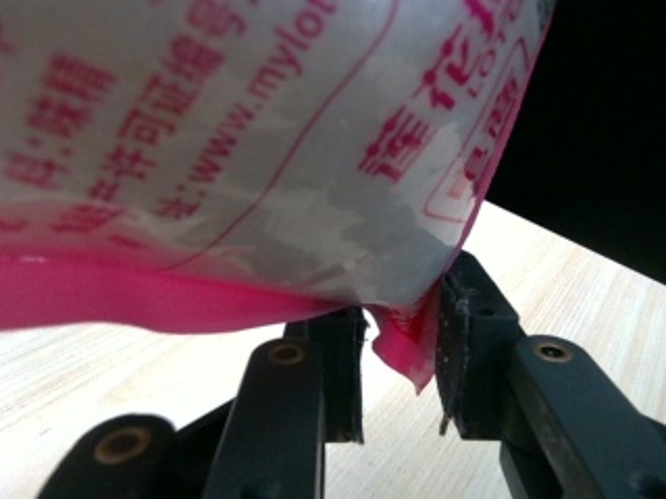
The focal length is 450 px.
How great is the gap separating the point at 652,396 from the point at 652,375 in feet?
0.046

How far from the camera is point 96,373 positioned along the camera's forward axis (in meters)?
0.161

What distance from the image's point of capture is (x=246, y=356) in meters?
0.177

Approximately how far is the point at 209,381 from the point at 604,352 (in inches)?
7.09

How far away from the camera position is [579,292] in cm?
24.7

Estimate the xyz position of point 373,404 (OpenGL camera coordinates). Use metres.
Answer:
(0.016, -0.059, -0.171)

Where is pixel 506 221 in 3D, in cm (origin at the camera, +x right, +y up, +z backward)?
(11.9, 1.9, -30.3)

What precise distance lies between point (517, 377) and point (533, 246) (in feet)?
0.777

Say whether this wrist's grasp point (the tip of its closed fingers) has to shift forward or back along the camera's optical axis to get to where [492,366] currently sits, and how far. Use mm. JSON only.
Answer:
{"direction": "back", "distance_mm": 35}

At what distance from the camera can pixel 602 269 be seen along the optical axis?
10.66 inches

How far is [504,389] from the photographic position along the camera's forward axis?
0.076 metres

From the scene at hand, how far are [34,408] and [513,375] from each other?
0.148 m

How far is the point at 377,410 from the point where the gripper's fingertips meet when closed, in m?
0.079

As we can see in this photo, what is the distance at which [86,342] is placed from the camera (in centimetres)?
17.1

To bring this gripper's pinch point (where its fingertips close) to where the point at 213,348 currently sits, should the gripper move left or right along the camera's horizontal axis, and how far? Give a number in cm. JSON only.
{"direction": "left", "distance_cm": 6.3}

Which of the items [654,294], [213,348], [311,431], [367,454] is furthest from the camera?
[654,294]

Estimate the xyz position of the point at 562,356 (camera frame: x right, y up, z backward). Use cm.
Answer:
(3.6, -1.7, -6.9)

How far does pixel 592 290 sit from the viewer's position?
250mm

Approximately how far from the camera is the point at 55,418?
14.5 cm

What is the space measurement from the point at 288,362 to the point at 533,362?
0.038m

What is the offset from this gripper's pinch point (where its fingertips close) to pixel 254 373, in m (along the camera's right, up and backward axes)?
(-0.028, -0.012, 0.045)

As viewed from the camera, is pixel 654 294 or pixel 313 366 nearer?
pixel 313 366

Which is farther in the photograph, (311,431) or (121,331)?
(121,331)

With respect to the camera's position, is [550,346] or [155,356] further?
[155,356]

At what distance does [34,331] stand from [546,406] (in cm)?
18.0

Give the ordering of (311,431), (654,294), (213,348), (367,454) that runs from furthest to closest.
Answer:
(654,294)
(213,348)
(367,454)
(311,431)

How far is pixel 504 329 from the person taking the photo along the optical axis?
75mm
